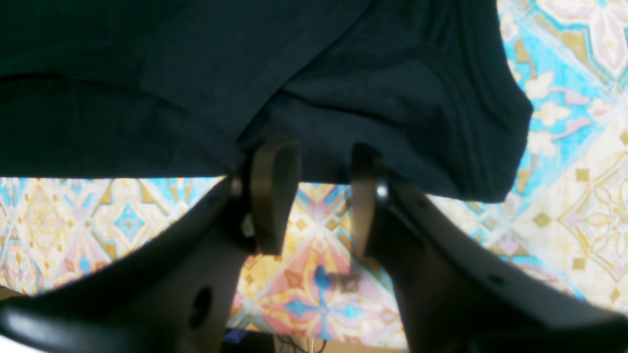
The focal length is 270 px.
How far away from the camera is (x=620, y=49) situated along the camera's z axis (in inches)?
5.80

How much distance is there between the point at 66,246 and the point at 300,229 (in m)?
0.26

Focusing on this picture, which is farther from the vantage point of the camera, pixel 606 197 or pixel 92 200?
pixel 92 200

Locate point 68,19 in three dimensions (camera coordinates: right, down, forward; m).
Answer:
(-0.240, -0.154, 0.259)

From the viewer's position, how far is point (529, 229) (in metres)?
0.17

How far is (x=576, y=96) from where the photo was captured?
0.15 meters

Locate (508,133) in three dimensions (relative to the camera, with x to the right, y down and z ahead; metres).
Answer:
(0.120, -0.027, 0.165)

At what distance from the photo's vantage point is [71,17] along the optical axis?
0.845 ft

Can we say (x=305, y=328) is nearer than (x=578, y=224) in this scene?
No

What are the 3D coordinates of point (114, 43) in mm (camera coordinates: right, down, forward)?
(-182, -122, 243)

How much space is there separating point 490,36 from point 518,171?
0.280 feet

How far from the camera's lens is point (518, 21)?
0.525 feet

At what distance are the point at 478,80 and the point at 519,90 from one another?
24 millimetres

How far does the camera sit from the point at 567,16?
153 mm

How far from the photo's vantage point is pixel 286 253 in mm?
211

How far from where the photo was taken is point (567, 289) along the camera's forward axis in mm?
161

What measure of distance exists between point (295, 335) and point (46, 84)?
1.128ft

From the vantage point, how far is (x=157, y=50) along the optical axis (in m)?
0.23

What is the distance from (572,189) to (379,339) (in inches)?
6.18
